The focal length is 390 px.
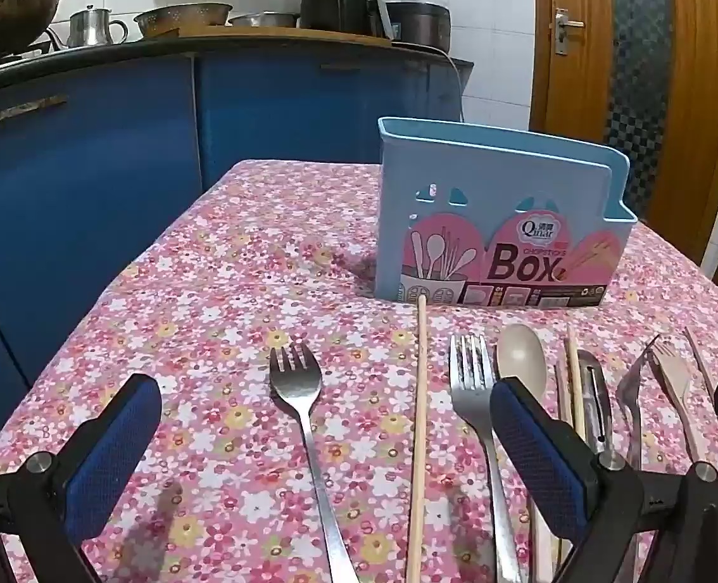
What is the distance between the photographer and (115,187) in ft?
1.429

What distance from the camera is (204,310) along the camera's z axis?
231mm

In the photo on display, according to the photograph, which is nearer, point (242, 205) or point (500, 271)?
point (500, 271)

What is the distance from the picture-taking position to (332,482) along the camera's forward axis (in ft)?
0.464

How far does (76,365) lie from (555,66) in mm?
1557

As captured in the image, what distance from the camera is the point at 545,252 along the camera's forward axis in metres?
0.232

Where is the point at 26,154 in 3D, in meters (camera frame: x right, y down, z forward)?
(-0.385, -0.155, 0.308)

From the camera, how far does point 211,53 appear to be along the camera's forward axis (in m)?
0.478

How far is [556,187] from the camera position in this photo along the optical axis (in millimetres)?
206

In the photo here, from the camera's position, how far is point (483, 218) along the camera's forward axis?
0.221 m

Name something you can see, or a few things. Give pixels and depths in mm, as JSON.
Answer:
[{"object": "beige spoon", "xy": [520, 356], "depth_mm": 196}, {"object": "steel fork", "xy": [311, 447], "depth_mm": 154}, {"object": "peeler", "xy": [598, 403], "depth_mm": 172}, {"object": "wooden chopstick", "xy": [417, 454], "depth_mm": 153}, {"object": "light blue utensil box", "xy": [501, 219], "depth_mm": 220}, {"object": "flowered tablecloth", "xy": [229, 289], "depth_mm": 249}]

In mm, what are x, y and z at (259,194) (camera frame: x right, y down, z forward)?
(-109, -106, 408)

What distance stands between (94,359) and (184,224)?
0.526 ft

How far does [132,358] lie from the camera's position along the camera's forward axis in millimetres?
188

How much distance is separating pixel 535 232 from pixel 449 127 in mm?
93

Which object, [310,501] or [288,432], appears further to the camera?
[288,432]

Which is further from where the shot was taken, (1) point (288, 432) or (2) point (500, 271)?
(2) point (500, 271)

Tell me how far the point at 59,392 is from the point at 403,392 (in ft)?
0.601
